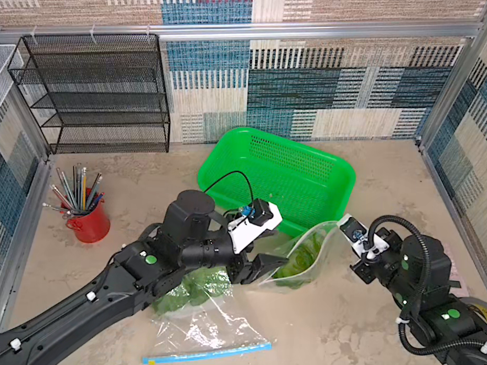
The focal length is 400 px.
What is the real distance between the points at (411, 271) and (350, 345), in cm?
33.1
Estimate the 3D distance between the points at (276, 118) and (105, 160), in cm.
52.9
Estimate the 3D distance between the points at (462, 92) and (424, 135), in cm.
18.0
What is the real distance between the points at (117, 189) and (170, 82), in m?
0.349
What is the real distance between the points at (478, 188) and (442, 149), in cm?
19.5
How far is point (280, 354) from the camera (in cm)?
84.8
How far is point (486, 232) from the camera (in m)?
0.998
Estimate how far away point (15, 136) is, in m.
1.123
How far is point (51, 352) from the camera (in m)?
0.442
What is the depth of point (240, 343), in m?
0.808
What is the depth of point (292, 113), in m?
1.190
